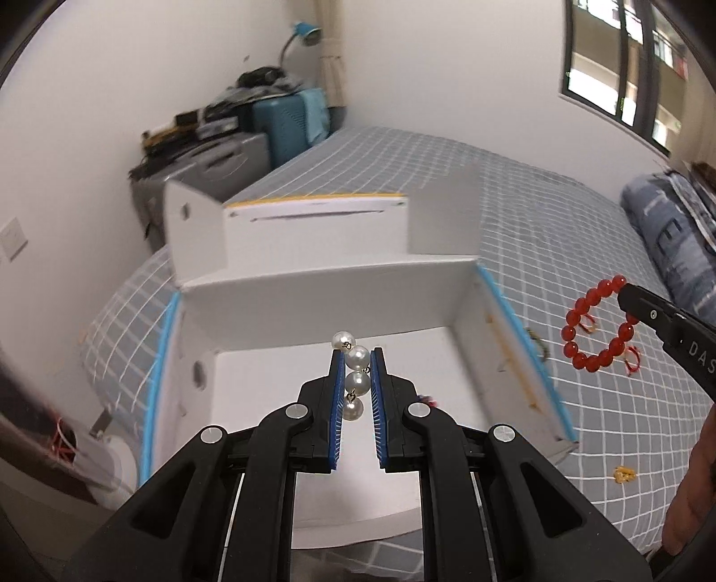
If you measured straight from the spot at column 509, row 413 to the spot at column 209, row 186 with a ruler, what would you get in cm? Answer in JSON. -> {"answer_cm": 84.3}
If you measured from the camera, would the spot at column 296, row 464 or the spot at column 561, row 247 be closer? Answer in JSON. -> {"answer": "spot at column 296, row 464"}
What's the depth of the spot at column 509, row 413 in this frame in cm? Answer in JSON. -> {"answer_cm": 24.3}
